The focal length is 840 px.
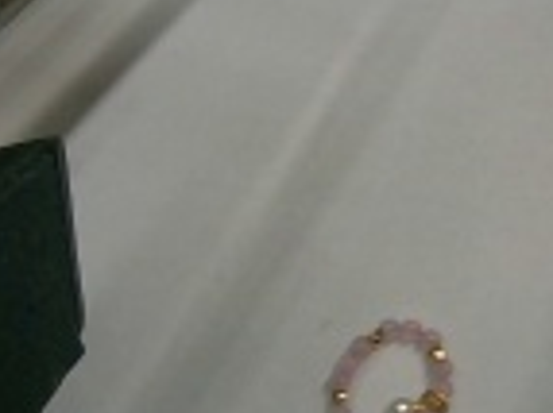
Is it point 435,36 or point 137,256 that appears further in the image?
point 435,36

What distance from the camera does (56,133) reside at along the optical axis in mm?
224

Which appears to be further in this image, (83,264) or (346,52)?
(346,52)

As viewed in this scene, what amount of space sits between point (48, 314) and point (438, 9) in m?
0.18

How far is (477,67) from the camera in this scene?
227 mm

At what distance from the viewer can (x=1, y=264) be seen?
0.08 meters

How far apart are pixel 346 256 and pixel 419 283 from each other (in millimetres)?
18

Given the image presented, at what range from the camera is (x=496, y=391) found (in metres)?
0.17

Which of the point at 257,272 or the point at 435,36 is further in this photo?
the point at 435,36

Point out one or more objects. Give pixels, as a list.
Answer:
- small beaded ring [392,387]

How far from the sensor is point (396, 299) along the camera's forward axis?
18.6 cm

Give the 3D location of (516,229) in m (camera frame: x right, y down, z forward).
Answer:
(0.057, 0.006, 0.194)

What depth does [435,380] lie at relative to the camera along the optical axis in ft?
0.57

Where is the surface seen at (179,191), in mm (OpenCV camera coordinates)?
(-22, -4, 209)

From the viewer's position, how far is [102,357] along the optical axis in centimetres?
18.5

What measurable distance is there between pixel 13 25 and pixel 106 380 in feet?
0.39

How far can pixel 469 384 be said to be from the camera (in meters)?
0.17
